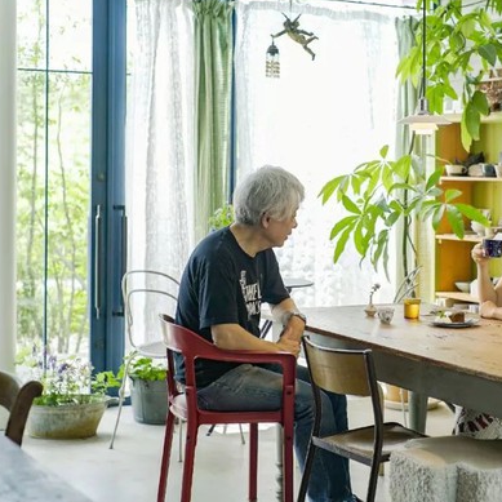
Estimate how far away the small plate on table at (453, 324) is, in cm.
452.0
